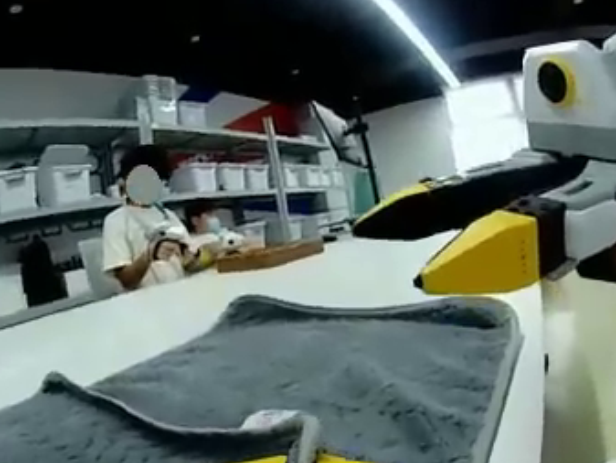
> Which one is less deep in the scene, the grey towel at pixel (50, 460) or point (77, 216)? Answer in a sentence.
Out of the grey towel at pixel (50, 460) and point (77, 216), closest to the camera is the grey towel at pixel (50, 460).
> In three-dimensional space, how far apart are the grey towel at pixel (50, 460) and point (328, 366)? Answer in a sentence.
Measured in 3D, the distance from the grey towel at pixel (50, 460) to point (328, 366) is 0.21 m.
> How far does point (211, 187) lie from the point of view of this shot? Answer in a sentence.
The distance between the lens and point (211, 187) is 3.09 m.
> Point (382, 119) and point (77, 216): distance? Answer in a sentence.
Point (382, 119) and point (77, 216) are 4.68 m apart.
